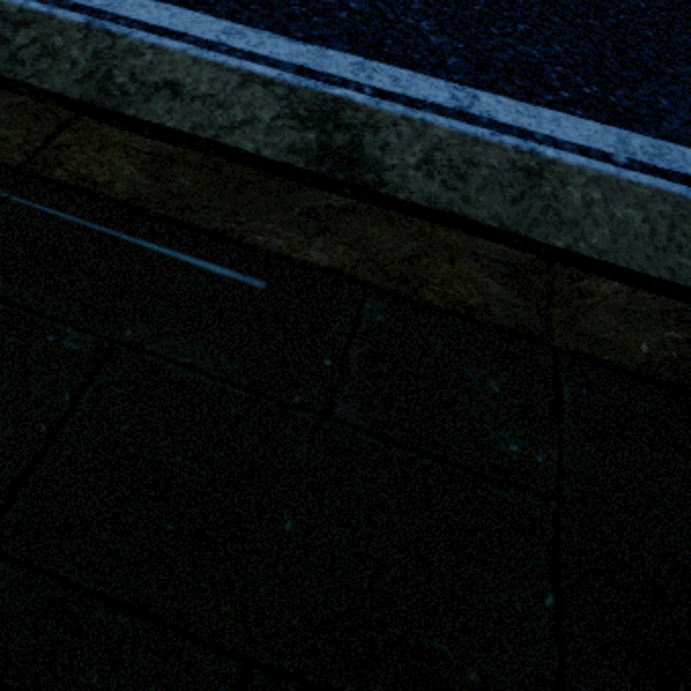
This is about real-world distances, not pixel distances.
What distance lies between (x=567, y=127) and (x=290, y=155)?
0.95m

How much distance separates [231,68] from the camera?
1950 millimetres

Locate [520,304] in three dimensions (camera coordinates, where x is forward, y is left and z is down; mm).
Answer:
(1498, -370, -105)

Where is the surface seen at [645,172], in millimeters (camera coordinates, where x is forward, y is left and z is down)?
(2052, -878, -540)

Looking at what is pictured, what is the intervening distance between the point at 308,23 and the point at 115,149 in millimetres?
1121

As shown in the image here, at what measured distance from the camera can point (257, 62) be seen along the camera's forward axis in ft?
6.60

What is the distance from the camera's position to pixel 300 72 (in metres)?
2.02

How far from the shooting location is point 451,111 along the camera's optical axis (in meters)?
2.06

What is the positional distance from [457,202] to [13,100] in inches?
48.2

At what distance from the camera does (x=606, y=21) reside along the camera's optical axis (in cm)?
288

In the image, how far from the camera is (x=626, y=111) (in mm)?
2309

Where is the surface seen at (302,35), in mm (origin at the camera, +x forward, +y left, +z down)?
(2203, 156, -1116)

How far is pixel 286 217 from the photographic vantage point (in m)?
1.51

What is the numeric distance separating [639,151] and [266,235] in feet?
4.37

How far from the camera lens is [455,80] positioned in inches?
86.9

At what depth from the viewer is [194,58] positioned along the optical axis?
6.38 ft

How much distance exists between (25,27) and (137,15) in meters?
0.39
